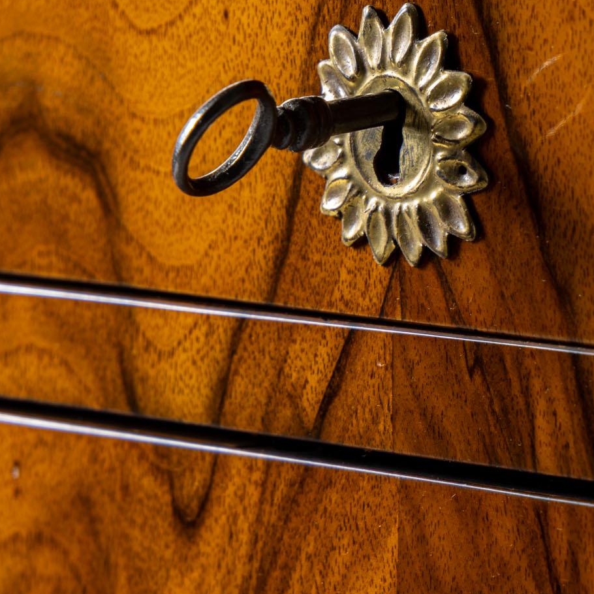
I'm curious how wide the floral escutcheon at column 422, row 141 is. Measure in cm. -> 3.4
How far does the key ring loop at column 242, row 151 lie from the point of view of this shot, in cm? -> 34.1
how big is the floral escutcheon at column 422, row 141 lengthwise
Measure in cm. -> 4.9
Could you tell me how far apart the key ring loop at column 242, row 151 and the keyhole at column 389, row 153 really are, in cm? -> 4.1
